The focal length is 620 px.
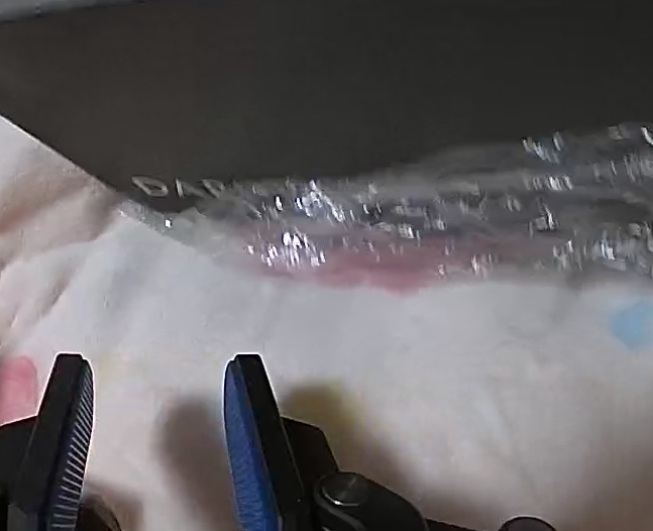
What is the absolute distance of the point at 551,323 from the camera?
146 millimetres

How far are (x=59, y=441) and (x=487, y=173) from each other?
4.01 inches

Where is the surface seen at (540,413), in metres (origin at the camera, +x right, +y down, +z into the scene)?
(0.051, 0.034, 0.137)

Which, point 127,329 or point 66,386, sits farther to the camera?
point 127,329

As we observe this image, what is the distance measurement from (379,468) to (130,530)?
6.4 cm

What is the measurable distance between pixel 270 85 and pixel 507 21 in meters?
0.049

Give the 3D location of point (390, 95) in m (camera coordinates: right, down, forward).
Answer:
(0.013, -0.031, 0.114)

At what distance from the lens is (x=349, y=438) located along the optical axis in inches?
5.65

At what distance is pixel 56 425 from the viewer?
0.293ft

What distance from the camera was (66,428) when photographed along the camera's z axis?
0.298 feet

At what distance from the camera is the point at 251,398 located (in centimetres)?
10.6

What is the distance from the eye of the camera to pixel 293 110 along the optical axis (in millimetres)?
125

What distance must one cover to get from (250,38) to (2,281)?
0.133 metres

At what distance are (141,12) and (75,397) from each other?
0.068 m

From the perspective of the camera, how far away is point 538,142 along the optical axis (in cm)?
12.2

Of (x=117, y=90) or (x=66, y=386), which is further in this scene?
(x=117, y=90)

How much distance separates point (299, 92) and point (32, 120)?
0.076 m

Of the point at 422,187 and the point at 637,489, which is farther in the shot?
the point at 422,187

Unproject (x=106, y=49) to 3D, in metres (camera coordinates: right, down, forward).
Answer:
(-0.041, -0.041, 0.109)

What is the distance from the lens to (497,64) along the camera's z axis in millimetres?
98

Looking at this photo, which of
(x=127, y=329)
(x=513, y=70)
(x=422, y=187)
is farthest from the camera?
(x=127, y=329)

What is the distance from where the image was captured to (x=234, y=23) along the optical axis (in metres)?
0.097

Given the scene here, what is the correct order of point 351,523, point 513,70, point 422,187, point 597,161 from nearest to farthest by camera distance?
point 351,523, point 513,70, point 597,161, point 422,187
